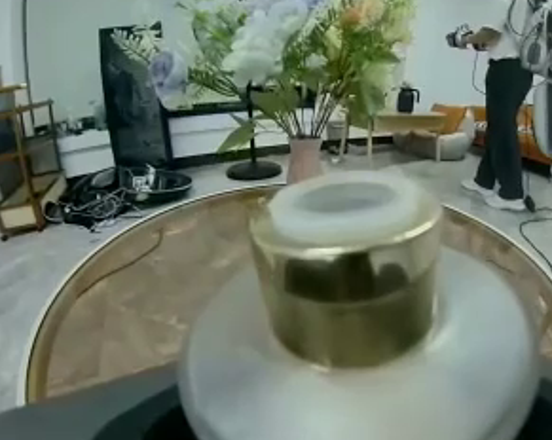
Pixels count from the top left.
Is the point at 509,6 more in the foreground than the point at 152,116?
yep
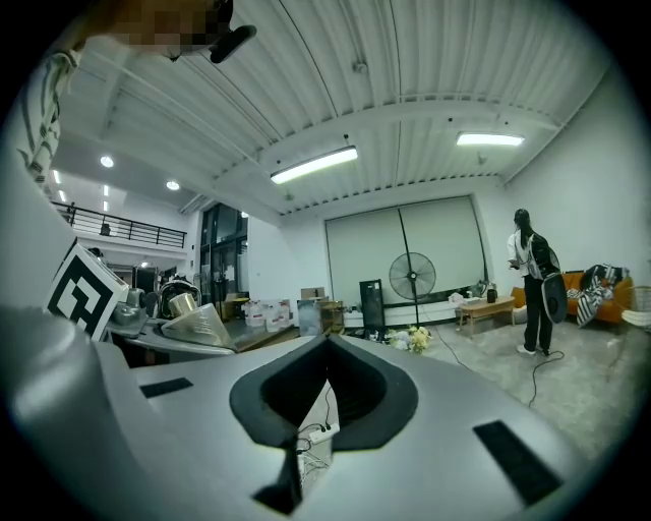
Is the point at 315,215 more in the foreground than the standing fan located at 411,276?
nope
